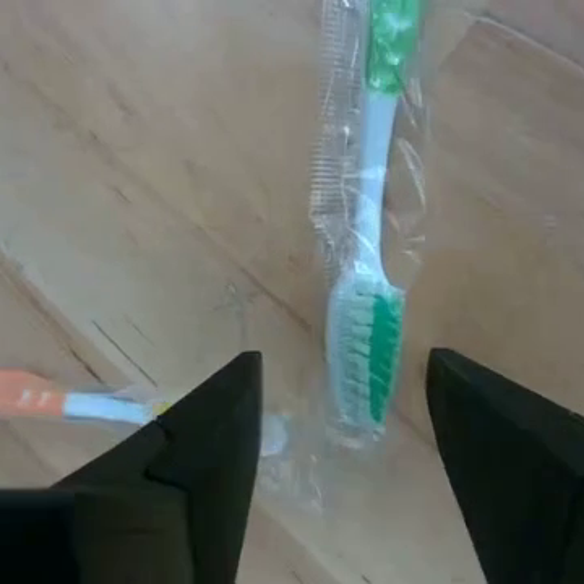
What is the lateral distance, with direction, from the gripper tips to the toothbrush at (367, 300), in inches?
0.1 in right.

My hand camera: how far up or down to the toothbrush at (367, 300) from my aim, in inches?
0.6 in up.

